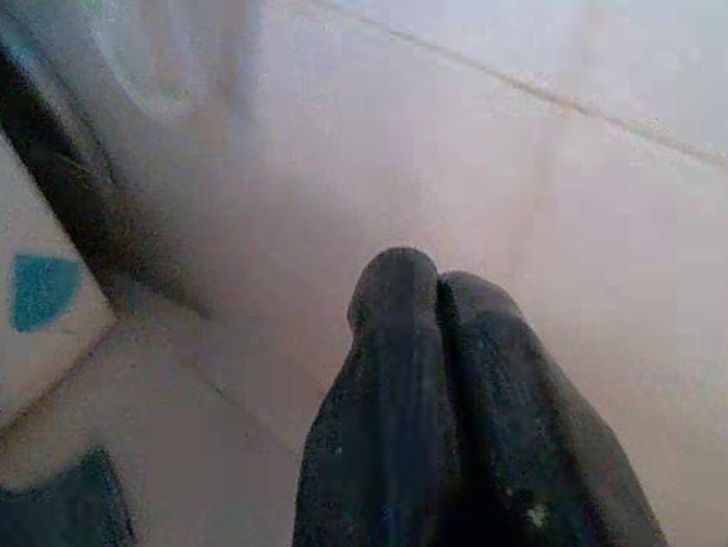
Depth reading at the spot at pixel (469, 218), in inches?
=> ~16.6 inches
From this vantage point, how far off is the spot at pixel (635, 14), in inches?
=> ~10.7 inches
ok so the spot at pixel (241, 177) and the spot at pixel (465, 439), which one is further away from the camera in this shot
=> the spot at pixel (241, 177)
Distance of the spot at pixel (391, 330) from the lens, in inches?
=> ~2.8 inches
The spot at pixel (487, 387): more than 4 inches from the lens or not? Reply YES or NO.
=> NO
